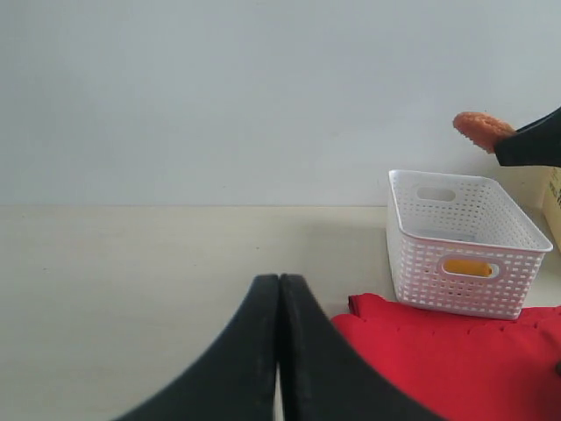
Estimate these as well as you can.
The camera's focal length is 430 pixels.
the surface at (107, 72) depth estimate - 63.8 centimeters
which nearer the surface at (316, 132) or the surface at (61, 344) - The surface at (61, 344)
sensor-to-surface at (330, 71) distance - 63.9 centimeters
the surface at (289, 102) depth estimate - 65.9 centimeters
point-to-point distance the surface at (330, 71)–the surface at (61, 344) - 48.7 centimeters
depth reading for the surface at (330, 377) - 7.0 centimeters
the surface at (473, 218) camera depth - 59.3 centimeters
